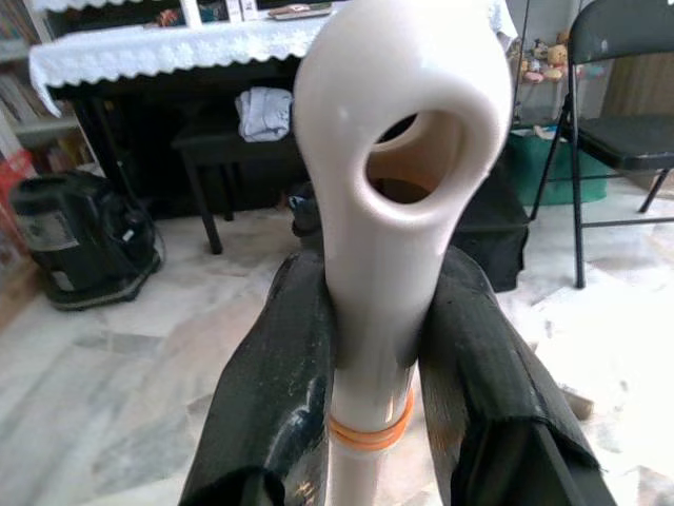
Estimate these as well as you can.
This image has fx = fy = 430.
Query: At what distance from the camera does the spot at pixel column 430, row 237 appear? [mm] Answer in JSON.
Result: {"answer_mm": 66}
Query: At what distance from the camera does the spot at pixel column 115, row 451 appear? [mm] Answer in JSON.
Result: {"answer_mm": 952}
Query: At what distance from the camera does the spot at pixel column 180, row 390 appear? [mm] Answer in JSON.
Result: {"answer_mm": 1074}
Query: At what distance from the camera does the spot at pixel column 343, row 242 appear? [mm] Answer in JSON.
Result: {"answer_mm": 68}
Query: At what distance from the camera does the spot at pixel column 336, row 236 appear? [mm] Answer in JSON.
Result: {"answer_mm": 68}
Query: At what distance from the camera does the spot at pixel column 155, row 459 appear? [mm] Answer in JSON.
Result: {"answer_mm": 931}
